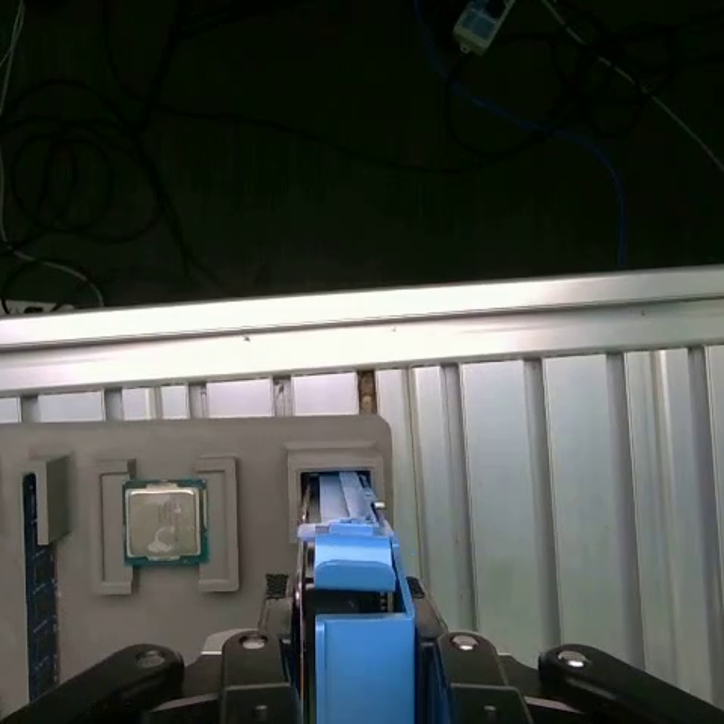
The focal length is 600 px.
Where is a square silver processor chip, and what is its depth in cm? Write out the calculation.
Position in the image: (162, 512)
Edge pixels: (164, 483), (164, 560)
Size in pixels = 560 − 483 = 77 px
True size ≈ 3.4 cm
Distance = focal length × true size ÷ size in pixels = 600 × 3.4 ÷ 77 = 26.5 cm
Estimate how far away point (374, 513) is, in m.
0.19
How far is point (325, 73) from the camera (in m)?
1.11
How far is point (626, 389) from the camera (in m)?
0.28
